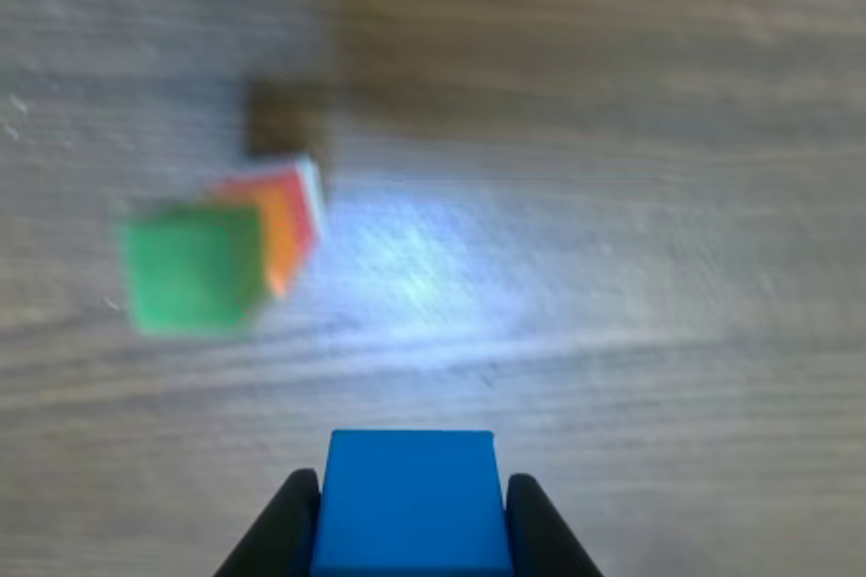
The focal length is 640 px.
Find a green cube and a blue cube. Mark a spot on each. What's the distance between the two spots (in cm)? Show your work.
Green cube: at (190, 245), depth ≈ 14.2 cm
Blue cube: at (413, 576), depth ≈ 7.9 cm
Difference in the image plane ≈ 6.8 cm
Depth difference = 14.2 - 7.9 = 6.3 cm
Straight-line distance = √(difference in the image plane² + depth difference²) = √(6.8² + 6.3²) = 9.3 cm
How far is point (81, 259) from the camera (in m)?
0.25
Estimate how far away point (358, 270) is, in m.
0.25
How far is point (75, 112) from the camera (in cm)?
23.3
